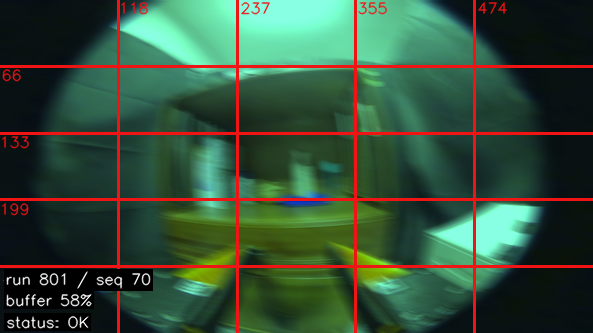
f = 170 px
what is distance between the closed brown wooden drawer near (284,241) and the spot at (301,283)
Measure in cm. 12.7cm.
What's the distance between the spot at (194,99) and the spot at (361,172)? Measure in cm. 54.1cm.
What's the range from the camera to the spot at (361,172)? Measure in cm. 45.2cm.
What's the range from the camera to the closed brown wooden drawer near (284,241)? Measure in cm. 29.6cm.
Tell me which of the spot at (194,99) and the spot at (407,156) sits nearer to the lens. The spot at (194,99).
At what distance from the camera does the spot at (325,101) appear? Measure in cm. 51.7cm.
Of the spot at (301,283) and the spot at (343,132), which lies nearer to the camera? The spot at (301,283).
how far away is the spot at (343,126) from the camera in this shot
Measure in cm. 64.5cm.
